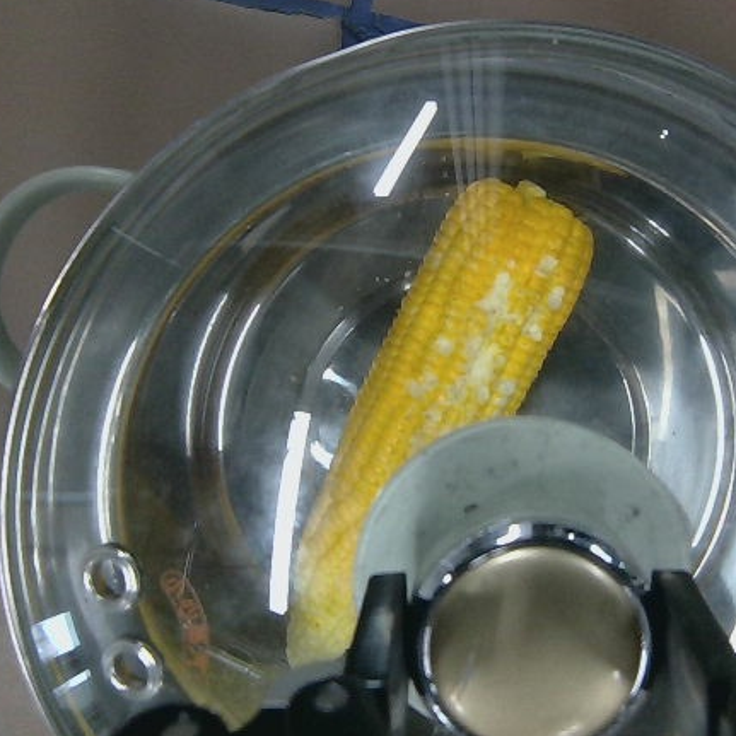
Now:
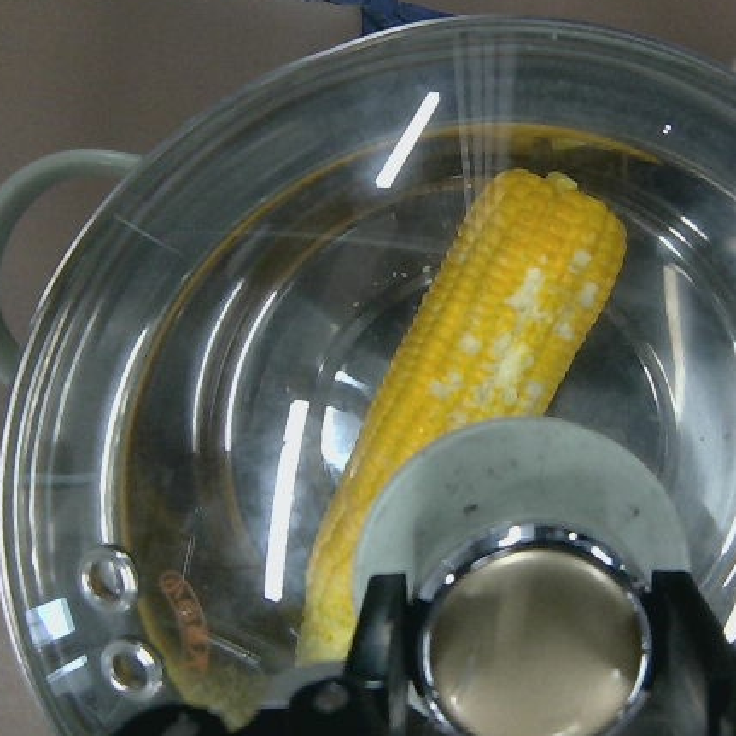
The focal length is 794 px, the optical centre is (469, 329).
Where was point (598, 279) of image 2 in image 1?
[565, 282]
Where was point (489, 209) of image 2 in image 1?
[461, 217]
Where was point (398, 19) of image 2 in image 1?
[377, 31]
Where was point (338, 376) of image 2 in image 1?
[328, 376]
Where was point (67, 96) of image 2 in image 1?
[61, 110]
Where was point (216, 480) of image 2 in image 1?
[211, 480]
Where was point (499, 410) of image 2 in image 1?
[473, 408]
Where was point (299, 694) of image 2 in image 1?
on the gripper
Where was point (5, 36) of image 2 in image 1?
[1, 54]
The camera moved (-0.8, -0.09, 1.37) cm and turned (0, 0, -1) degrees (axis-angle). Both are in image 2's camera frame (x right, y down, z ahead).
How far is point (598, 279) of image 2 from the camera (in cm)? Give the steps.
In image 1: (565, 282)
Lens distortion: small
Without the rotation = (565, 282) rotated by (0, 0, 1) degrees = (566, 284)
Parallax in x = 566 - 598 = -32 px
Pixels from centre = 566 - 469 = 97 px
Depth = (focal length * move right - pixels from centre * move ahead) / parallax = (794 * (-0.8) - 97 * 1.37) / (-32) = (-635.2 - 132.89) / (-32) = -768.09 / (-32) = 24.0 cm
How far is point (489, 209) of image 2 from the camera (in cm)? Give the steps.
In image 1: (461, 217)
Lens distortion: small
Without the rotation = (461, 217) rotated by (0, 0, 1) degrees = (463, 217)
Parallax in x = 463 - 489 = -26 px
Pixels from centre = 463 - 469 = -6 px
Depth = (focal length * move right - pixels from centre * move ahead) / parallax = (794 * (-0.8) - (-6) * 1.37) / (-26) = (-635.2 - (-8.22)) / (-26) = -626.98 / (-26) = 24.1 cm
